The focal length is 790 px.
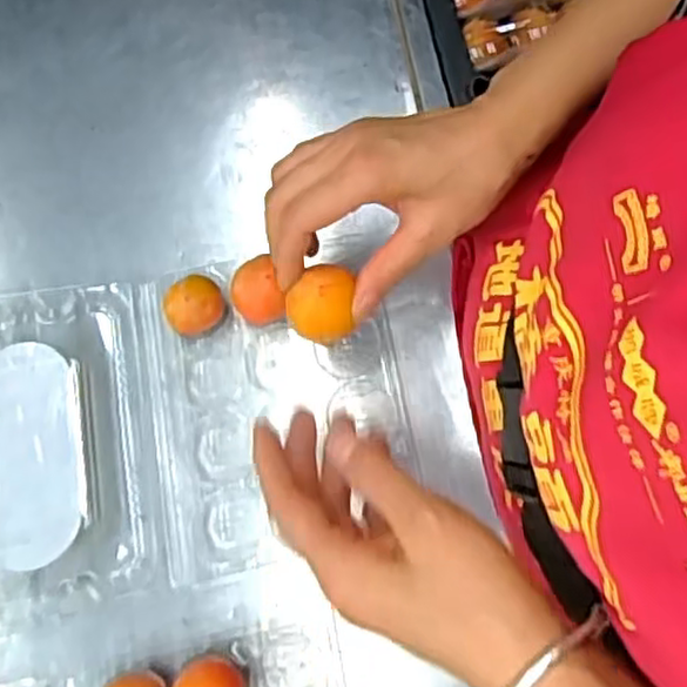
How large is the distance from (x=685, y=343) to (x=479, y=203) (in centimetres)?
19.0

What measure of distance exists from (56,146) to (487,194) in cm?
37.2

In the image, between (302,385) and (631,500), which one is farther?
(302,385)

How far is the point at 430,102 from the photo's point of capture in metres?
0.582

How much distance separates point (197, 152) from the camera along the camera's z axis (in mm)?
595

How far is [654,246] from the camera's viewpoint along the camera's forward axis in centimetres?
24.7

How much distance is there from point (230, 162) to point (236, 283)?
11.5 centimetres

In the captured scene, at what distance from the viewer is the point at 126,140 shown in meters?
0.601

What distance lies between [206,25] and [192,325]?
0.810 feet

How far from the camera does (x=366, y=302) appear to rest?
0.421m

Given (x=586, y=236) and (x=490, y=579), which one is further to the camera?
(x=490, y=579)

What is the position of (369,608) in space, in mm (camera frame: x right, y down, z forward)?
(12, 104, 365)

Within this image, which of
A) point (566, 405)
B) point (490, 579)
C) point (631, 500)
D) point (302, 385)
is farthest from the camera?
point (302, 385)

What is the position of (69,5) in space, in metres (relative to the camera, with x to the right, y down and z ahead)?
(-0.228, -0.279, 0.612)

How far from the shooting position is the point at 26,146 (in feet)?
1.978

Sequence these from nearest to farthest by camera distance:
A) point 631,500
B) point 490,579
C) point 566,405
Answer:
point 631,500 → point 566,405 → point 490,579

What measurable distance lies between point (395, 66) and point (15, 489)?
0.392 metres

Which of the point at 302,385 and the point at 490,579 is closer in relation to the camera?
the point at 490,579

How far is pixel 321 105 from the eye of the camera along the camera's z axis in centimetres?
59.1

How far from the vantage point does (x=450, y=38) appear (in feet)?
1.695

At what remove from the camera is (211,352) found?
1.886ft

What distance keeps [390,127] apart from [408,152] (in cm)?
2.2

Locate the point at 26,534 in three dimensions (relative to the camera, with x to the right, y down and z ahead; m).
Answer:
(-0.194, 0.108, 0.536)
